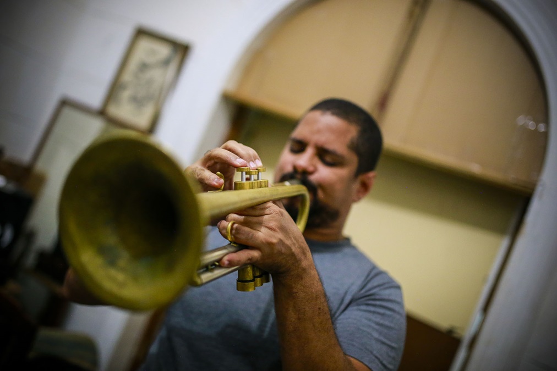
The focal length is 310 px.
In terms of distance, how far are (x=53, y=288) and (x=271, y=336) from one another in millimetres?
1679

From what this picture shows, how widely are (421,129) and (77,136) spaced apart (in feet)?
6.44

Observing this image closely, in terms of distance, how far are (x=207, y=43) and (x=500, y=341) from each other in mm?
2017

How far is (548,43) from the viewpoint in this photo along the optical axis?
3.56 feet

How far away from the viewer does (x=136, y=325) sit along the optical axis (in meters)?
1.66

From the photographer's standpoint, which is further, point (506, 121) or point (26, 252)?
point (26, 252)

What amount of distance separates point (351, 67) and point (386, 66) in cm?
15

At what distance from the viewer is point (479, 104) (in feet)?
3.56

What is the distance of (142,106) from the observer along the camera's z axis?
6.05 feet

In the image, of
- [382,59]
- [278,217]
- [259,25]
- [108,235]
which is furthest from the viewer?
[259,25]

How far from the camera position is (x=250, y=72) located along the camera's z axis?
1620 mm

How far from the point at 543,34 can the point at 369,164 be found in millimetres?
837

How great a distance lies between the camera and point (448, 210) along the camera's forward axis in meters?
1.13

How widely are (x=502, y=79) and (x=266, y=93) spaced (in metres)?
0.95

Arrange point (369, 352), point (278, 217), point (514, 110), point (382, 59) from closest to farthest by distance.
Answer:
point (278, 217), point (369, 352), point (514, 110), point (382, 59)

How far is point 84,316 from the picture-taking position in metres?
1.86

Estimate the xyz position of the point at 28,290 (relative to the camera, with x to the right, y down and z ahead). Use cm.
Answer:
(-163, 69, 205)

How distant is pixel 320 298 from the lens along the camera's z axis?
609 mm

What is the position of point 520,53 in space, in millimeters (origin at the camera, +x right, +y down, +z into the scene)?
(855, -469, 1107)

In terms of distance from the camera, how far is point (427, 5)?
4.12 ft

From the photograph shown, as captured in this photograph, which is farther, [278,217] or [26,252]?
[26,252]

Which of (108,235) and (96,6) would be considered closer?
(108,235)

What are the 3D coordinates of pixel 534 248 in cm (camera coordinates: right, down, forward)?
(87, 21, 106)
